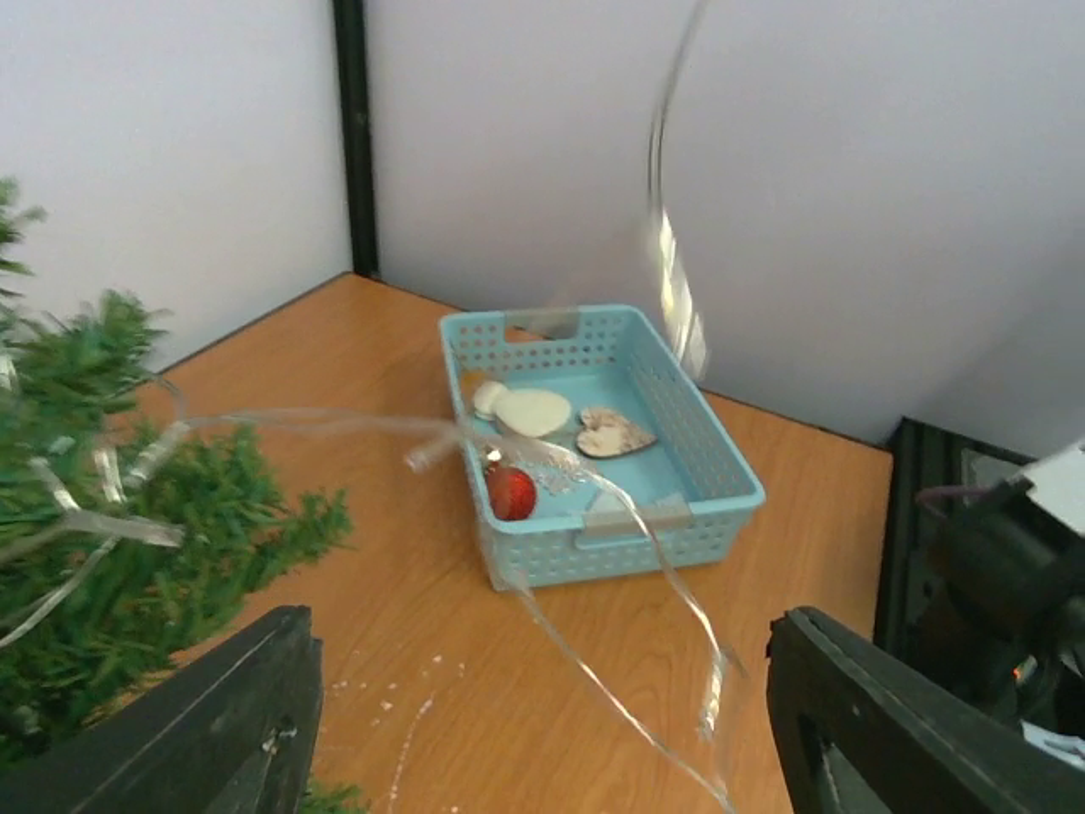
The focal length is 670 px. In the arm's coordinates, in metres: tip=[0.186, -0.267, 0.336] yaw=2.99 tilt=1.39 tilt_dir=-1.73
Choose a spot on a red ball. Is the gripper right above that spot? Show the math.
Red ball: pixel (511, 487)
Going straight down, the gripper lands: below the picture
Offset right in the picture ≈ -0.005 m
Offset up in the picture ≈ 0.340 m
Picture right, in the arm's axes = (cos(yaw), sin(yaw)) = (cos(2.99), sin(2.99)) = (-0.989, 0.151)
Picture up, in the arm's axes = (-sin(yaw), cos(yaw)) = (-0.151, -0.989)
Move = offset right × picture right + offset up × picture up = -0.005 × (-0.989, 0.151) + 0.340 × (-0.151, -0.989) = (-0.046, -0.337) m
New position = tip + move = (0.186, -0.267) + (-0.046, -0.337) = (0.140, -0.604) m
Length of the move = √((-0.046)² + (-0.337)²) = 0.340 m
Lined up (within 0.02 m)? 0.340 ≥ 0.02, so no
